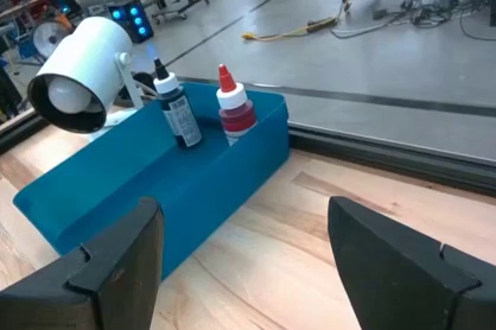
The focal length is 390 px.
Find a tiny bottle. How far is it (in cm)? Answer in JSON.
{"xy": [176, 106], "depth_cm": 46.9}
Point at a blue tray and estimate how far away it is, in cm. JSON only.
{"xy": [202, 178], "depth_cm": 32.7}
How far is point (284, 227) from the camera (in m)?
0.339
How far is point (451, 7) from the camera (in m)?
2.632
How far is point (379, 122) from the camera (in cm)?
188.6
